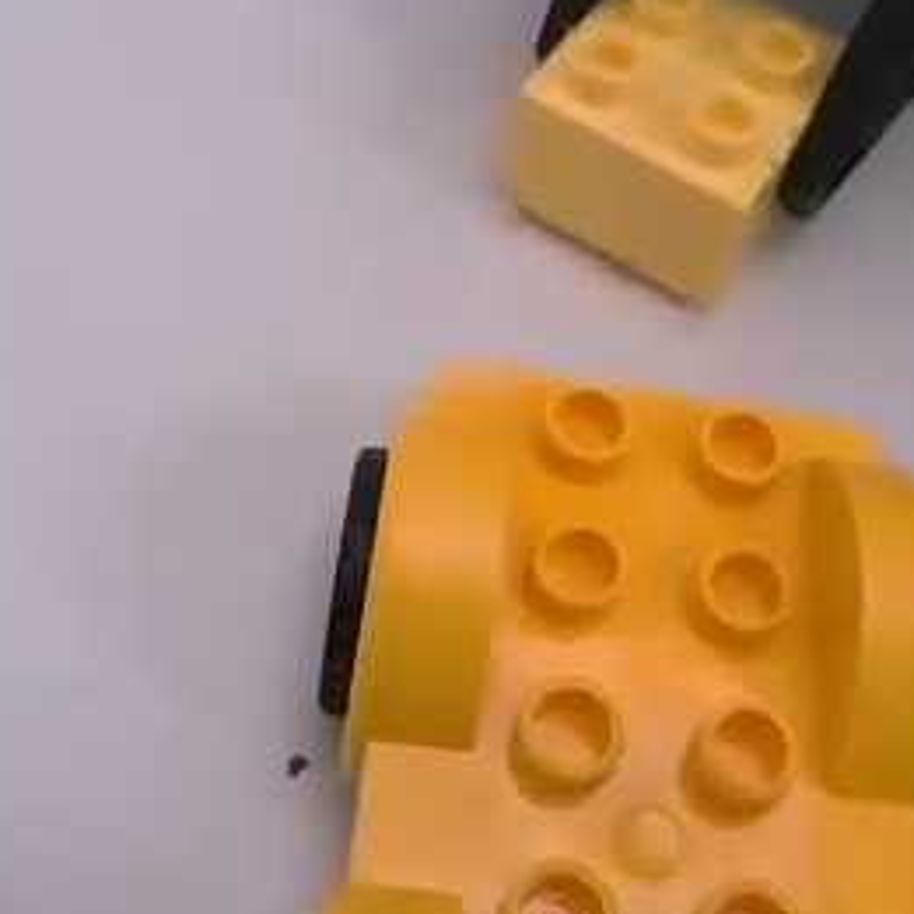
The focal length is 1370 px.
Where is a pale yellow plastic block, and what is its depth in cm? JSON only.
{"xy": [653, 131], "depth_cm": 17.0}
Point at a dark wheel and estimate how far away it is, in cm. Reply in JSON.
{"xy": [365, 488], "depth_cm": 13.1}
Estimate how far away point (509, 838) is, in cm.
11.7
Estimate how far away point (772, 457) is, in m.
0.141
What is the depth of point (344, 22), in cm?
20.2
